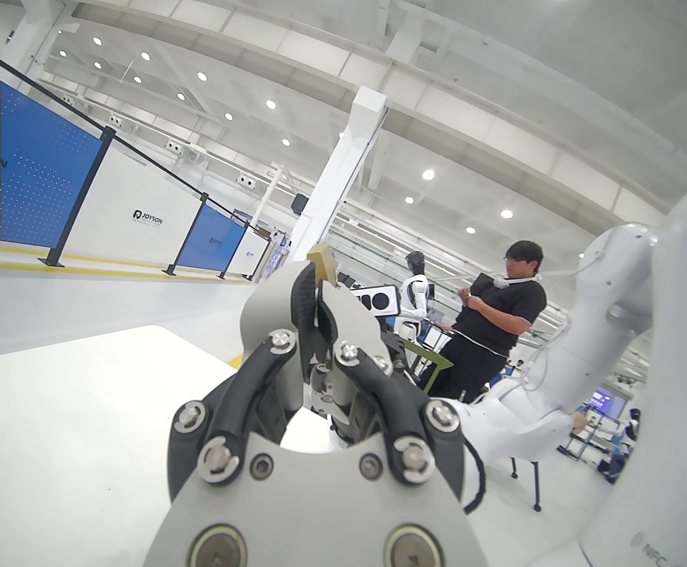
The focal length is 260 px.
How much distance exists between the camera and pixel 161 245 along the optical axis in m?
3.000

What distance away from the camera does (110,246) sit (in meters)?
2.375

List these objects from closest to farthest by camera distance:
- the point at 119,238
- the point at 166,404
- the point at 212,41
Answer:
the point at 166,404, the point at 119,238, the point at 212,41

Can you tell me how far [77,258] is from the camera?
2127 millimetres

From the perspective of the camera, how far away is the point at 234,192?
658.1cm

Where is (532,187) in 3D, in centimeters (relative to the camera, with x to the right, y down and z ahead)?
(320.6, -152.3, 379.6)

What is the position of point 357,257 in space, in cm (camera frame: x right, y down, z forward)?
(76.4, -66.5, 603.6)

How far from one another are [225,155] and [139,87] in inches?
104.91

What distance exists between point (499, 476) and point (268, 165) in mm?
7121

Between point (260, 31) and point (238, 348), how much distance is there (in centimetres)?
466.1

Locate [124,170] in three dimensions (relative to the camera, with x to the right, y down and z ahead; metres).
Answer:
(-1.740, -1.007, 2.137)

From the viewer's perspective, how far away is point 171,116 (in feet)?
20.204

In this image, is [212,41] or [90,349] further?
[212,41]

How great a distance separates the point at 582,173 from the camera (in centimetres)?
308.3

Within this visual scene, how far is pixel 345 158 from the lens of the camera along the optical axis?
3.687 metres

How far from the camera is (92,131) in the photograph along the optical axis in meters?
1.750

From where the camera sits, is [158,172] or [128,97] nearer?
[158,172]

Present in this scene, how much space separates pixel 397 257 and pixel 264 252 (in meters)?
3.007

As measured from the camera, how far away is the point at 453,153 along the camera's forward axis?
393.3cm

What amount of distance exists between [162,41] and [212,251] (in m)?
4.342

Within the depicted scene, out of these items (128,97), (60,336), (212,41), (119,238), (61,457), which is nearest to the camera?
(61,457)

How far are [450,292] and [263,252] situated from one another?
14.172ft

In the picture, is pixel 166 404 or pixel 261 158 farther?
pixel 261 158
